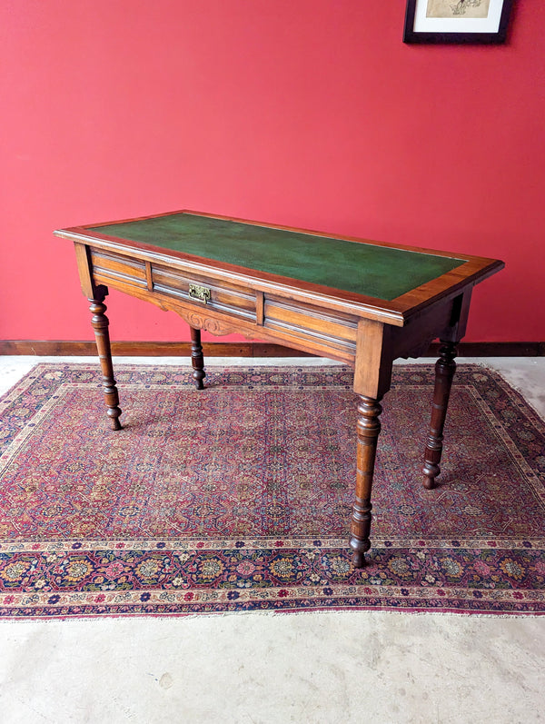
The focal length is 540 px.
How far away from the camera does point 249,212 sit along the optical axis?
3352 millimetres

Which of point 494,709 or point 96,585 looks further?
point 96,585

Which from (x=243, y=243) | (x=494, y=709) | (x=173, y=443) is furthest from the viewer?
(x=173, y=443)

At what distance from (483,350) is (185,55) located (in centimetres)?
258

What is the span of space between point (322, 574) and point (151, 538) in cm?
66

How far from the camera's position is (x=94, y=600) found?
1793mm

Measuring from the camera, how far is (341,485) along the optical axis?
92.4 inches

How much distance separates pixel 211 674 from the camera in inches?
61.2

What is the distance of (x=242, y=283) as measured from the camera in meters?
1.76

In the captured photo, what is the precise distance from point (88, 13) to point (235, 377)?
2199 mm

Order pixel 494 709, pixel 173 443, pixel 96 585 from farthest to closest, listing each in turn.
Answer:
pixel 173 443 > pixel 96 585 > pixel 494 709

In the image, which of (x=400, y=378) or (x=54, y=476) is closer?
(x=54, y=476)

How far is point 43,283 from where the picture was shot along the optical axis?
3.50 m

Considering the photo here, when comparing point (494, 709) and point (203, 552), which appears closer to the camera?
point (494, 709)

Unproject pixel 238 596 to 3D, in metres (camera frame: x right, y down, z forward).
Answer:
(-0.11, 0.78, 1.80)

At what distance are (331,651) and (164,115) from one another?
9.49 ft

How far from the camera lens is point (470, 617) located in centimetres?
173

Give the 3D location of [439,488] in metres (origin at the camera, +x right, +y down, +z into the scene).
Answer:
(0.72, 0.55, 2.34)

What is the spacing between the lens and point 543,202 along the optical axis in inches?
129

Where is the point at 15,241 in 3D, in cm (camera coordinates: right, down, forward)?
(-162, -76, 341)

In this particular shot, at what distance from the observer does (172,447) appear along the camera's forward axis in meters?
2.62

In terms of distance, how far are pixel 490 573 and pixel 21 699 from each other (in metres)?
1.52

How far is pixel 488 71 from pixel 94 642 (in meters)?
3.34
